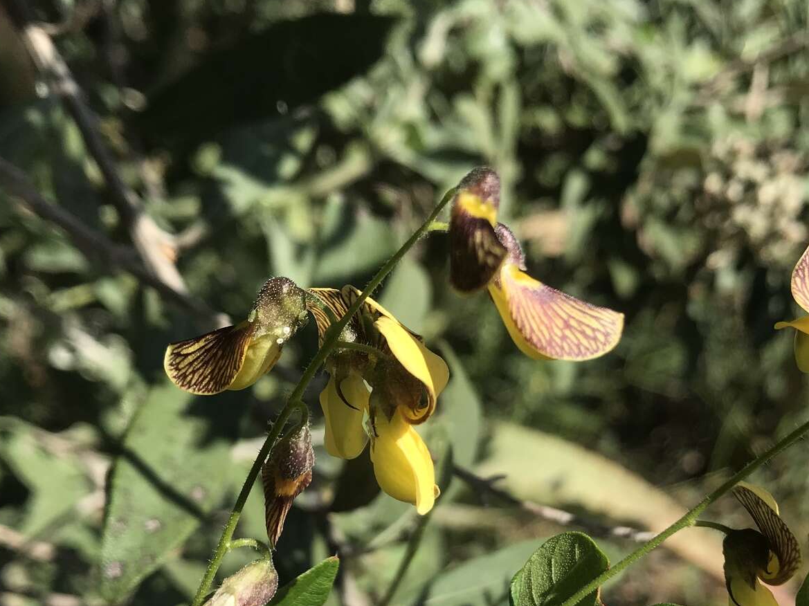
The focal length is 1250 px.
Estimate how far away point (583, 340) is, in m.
0.14
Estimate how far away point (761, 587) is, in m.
0.17
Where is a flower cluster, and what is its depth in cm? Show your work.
Location: (389, 355)
Opposite edges: (185, 389), (610, 309)
Apparent size = √((610 − 185)² + (389 − 309)²) = 432 px
Physical size ≈ 5.2 cm
Distance = focal length × physical size / apparent size = 1250 × 5.2 / 432 = 15.0 cm
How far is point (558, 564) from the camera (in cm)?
16.3
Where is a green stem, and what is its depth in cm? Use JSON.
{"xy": [254, 472], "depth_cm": 14.6}
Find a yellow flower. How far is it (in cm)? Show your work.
Location: (383, 397)
Opposite edges: (351, 286), (420, 513)
Apparent size = √((420 − 351)² + (513 − 286)²) = 237 px
Physical size ≈ 2.9 cm
Distance = focal length × physical size / apparent size = 1250 × 2.9 / 237 = 15.3 cm
